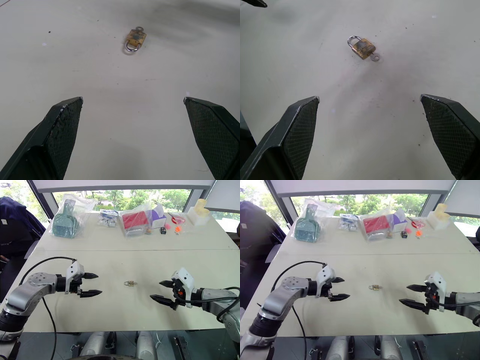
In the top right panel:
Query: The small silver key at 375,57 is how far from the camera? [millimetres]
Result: 181mm
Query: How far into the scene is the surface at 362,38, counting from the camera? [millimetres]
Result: 198mm
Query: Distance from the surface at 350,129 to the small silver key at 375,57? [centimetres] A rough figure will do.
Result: 9cm
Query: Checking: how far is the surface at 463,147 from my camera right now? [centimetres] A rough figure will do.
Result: 6cm
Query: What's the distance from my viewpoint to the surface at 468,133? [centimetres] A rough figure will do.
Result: 6cm
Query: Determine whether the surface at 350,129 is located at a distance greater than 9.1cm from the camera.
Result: yes
